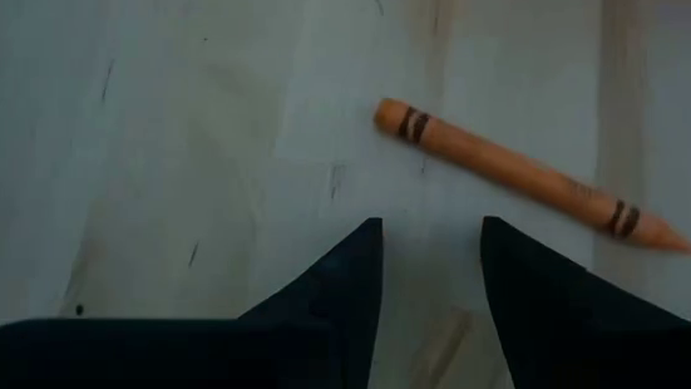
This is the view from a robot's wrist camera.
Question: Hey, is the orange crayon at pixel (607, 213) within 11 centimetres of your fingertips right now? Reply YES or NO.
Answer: YES

